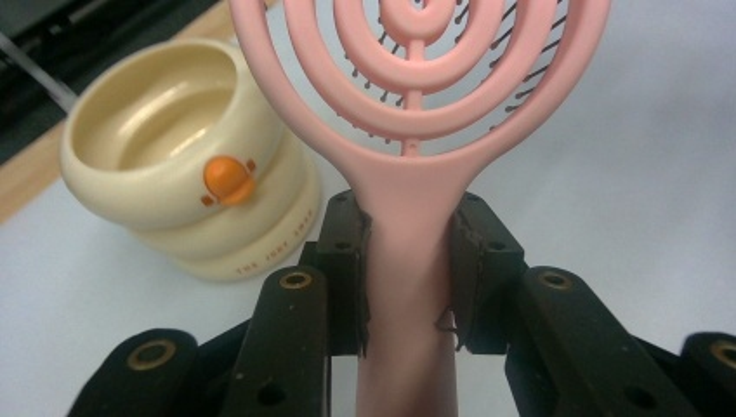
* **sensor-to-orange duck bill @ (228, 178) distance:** 5.9 inches.
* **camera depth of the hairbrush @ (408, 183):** 3.0 inches.
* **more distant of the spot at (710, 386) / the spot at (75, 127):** The spot at (75, 127).
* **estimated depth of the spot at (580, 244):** 8.0 inches.
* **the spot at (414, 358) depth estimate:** 3.3 inches.
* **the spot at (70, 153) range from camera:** 6.2 inches.
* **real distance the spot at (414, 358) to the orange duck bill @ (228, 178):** 4.1 inches.
